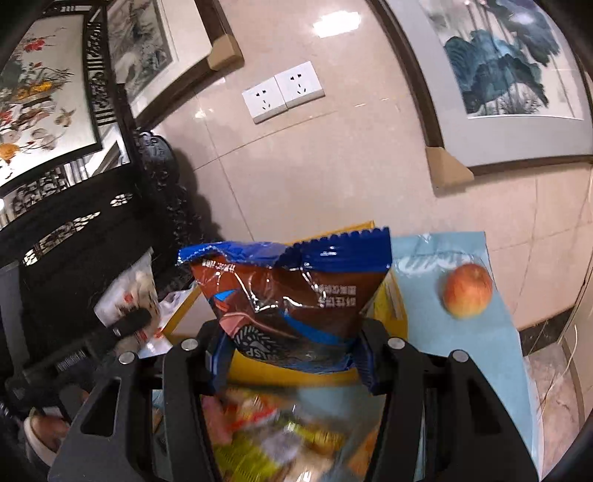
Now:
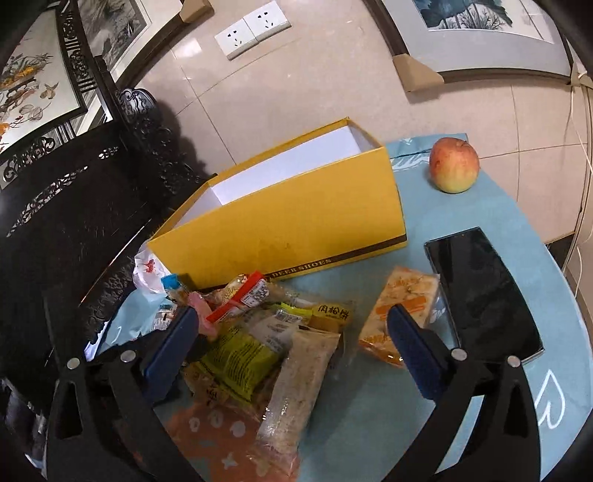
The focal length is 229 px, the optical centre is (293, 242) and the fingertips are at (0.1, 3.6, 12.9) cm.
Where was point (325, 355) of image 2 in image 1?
[320, 473]
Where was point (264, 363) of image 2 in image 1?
[271, 473]
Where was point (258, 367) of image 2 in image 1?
[266, 474]
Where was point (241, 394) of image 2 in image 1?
out of view
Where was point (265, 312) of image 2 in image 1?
[273, 428]
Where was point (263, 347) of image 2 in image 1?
[271, 460]
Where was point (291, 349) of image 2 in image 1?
[294, 466]
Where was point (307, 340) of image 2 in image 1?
[307, 461]
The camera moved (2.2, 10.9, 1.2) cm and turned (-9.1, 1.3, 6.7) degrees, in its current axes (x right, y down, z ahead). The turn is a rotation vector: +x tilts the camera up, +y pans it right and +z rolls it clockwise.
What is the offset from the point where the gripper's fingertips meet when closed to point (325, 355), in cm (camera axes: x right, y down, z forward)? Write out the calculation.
Match in image 1: (320, 473)
Lens distortion: too large to triangulate
Depth ≈ 14.8 cm
Right of the camera ≈ 2.2 cm
Down from the camera ≈ 8.0 cm
From the fingertips = (right, down, depth) - fingertips = (2.2, 8.0, 14.8) - (0.1, 3.6, 12.9) = (2.1, 4.4, 1.9) cm
Would closing now pinch that exact spot? no
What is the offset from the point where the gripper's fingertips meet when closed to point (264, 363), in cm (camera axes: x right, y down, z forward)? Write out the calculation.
Match in image 1: (271, 473)
Lens distortion: too large to triangulate
Depth ≈ 16.0 cm
Right of the camera ≈ -2.3 cm
Down from the camera ≈ 9.4 cm
From the fingertips = (right, down, depth) - fingertips = (-2.3, 9.4, 16.0) - (0.1, 3.6, 12.9) = (-2.4, 5.8, 3.1) cm
Would closing now pinch that exact spot? no
